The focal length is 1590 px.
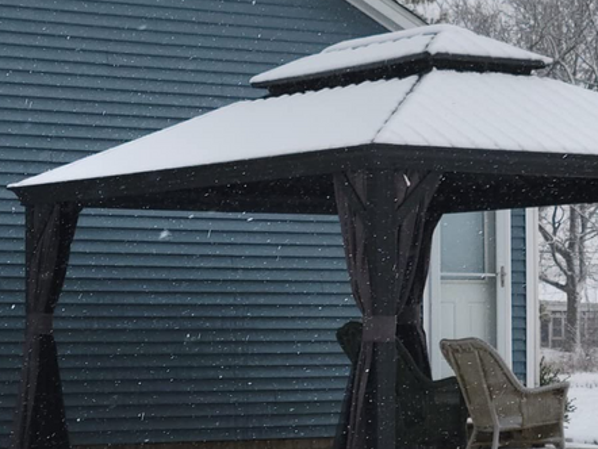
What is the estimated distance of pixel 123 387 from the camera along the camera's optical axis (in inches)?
549

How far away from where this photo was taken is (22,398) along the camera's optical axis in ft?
40.2

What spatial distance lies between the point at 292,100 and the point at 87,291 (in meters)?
3.30

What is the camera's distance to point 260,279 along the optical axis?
47.6 ft

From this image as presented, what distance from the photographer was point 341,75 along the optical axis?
1140cm

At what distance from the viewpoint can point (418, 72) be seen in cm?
1100

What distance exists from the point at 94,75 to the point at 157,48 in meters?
0.66

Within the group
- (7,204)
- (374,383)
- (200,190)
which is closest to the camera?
(374,383)

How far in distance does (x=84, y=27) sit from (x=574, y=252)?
91.5 ft

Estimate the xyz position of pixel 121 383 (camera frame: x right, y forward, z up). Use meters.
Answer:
(-1.55, 13.95, -1.39)

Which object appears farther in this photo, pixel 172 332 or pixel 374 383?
pixel 172 332

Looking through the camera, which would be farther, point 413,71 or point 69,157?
point 69,157

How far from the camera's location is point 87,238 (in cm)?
1394

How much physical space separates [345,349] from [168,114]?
3533 millimetres

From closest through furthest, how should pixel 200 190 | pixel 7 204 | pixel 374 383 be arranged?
pixel 374 383, pixel 200 190, pixel 7 204

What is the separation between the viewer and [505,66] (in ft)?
37.1

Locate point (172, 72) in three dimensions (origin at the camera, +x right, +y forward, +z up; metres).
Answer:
(-1.13, 14.31, 1.36)

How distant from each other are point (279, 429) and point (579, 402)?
1242cm

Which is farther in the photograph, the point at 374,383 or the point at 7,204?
the point at 7,204

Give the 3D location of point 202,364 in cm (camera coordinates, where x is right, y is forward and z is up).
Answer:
(-86, 1424, -125)

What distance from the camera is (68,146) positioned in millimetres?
13839

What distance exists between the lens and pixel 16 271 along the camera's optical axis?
44.8ft

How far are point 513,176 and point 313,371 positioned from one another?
3.96 m
